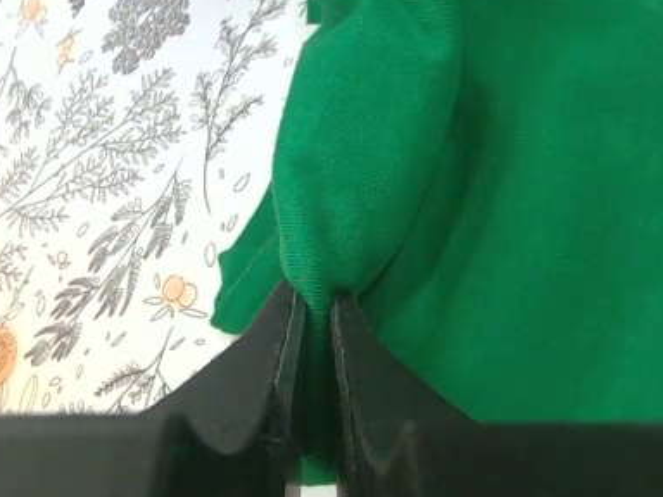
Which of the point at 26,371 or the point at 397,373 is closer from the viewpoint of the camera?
the point at 397,373

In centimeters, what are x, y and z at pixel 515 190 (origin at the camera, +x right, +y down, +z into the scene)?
(4.5, -1.4, 16.7)

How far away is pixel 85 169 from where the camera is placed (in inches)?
12.19

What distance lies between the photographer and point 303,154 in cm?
14.2

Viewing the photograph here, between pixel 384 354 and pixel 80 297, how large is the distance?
226 millimetres

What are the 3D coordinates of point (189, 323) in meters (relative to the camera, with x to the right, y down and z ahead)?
(-0.056, 0.029, 0.266)

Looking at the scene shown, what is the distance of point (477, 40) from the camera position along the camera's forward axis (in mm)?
178

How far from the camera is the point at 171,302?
0.893ft

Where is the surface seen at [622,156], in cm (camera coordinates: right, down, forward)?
(6.9, -2.2, 16.1)

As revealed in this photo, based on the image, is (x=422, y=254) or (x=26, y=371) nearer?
(x=422, y=254)

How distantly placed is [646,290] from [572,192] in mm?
28

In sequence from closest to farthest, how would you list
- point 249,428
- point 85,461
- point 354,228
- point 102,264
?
point 85,461 < point 249,428 < point 354,228 < point 102,264

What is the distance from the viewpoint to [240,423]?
0.248ft

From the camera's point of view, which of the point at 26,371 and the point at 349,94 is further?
the point at 26,371

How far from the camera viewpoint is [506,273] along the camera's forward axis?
6.55 inches

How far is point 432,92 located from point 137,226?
0.599ft

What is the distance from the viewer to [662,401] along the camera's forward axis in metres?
0.158

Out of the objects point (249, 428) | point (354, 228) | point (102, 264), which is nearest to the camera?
point (249, 428)

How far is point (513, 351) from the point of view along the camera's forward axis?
0.167 meters

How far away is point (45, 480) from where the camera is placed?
0.106ft

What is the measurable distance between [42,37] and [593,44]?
28.7 cm

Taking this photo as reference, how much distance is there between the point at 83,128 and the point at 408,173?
8.75 inches
